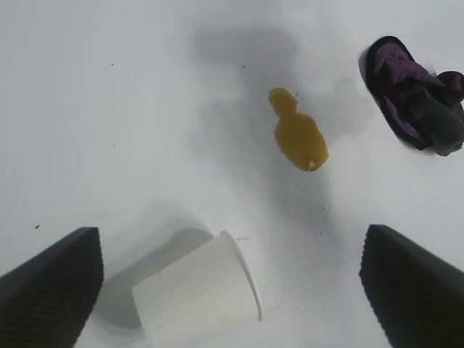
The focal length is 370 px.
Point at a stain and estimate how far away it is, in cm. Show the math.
Location: (297, 138)
Endpoints: (270, 90), (317, 169)
Apparent span = √((317 - 270)² + (169 - 90)²) = 92 px
Physical span ≈ 9.1 cm
Distance = focal length × physical span / apparent span = 370 × 9.1 / 92 = 36.6 cm
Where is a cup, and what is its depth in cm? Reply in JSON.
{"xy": [196, 293], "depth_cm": 24.4}
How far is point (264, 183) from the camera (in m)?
0.348
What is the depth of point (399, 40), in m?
0.410
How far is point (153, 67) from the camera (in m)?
0.311
